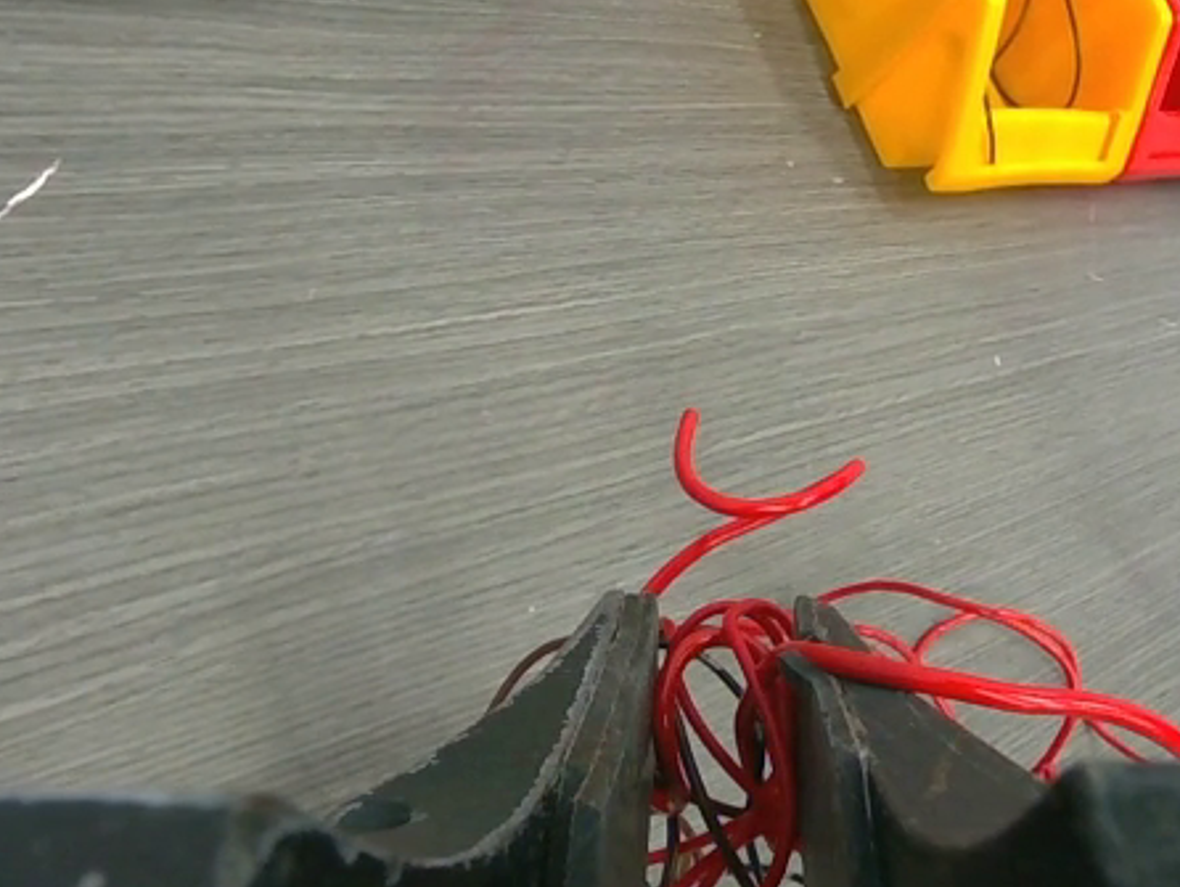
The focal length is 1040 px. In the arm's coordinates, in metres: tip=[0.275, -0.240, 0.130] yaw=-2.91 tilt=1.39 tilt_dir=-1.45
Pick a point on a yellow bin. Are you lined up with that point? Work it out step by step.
Yellow bin: pixel (988, 3)
Where the gripper would land if lowered straight down: (468, 777)
Offset right in the image ≈ 0.115 m
Offset up in the image ≈ 0.244 m
Image right, in the arm's axes = (cos(yaw), sin(yaw)) = (cos(-2.91), sin(-2.91)) = (-0.973, -0.230)
Image up, in the arm's axes = (-sin(yaw), cos(yaw)) = (0.230, -0.973)
Move = offset right * image right + offset up * image up = 0.115 * (-0.973, -0.230) + 0.244 * (0.230, -0.973) = (-0.056, -0.264) m
Target = tip + move = (0.275, -0.240) + (-0.056, -0.264) = (0.219, -0.504) m
Length of the move = sqrt((-0.056)^2 + (-0.264)^2) = 0.270 m
Lined up (within 0.02 m)? 0.270 >= 0.02, so no
